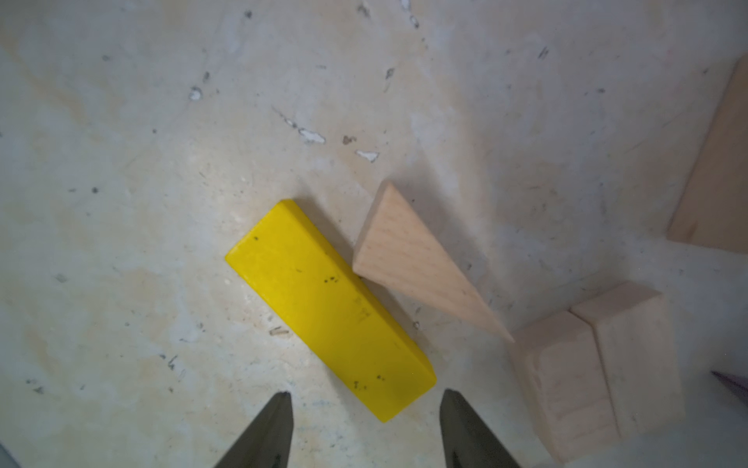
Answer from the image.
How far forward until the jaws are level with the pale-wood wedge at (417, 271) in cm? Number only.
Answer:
0.6
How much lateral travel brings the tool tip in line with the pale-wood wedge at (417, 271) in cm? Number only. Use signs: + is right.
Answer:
1.4
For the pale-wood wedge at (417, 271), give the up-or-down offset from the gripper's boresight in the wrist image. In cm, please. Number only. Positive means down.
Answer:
-4.4
